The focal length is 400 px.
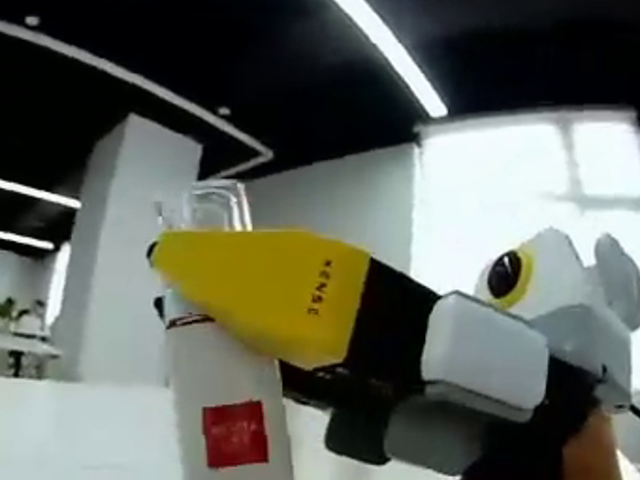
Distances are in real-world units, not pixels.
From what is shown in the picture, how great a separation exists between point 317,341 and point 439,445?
0.046m

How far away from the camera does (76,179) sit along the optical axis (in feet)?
12.280

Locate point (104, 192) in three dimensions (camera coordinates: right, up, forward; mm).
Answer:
(-1568, 422, 2669)

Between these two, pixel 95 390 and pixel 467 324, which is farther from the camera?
pixel 95 390

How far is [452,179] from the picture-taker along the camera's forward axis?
8.710ft

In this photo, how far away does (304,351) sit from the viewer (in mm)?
83

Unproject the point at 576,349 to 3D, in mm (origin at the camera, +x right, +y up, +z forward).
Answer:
(92, -30, 115)

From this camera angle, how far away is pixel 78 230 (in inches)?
110.44

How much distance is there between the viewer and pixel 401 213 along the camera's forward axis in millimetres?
2786

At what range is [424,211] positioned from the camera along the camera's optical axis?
2.708 metres

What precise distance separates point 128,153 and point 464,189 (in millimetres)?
2404

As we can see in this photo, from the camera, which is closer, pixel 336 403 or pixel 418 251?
pixel 336 403

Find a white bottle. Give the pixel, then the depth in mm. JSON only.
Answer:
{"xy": [236, 447], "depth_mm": 83}

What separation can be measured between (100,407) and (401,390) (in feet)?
2.307

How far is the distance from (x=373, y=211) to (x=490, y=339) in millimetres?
2883

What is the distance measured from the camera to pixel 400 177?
2.889 meters

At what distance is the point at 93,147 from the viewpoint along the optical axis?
10.827 feet

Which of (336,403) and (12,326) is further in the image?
(12,326)
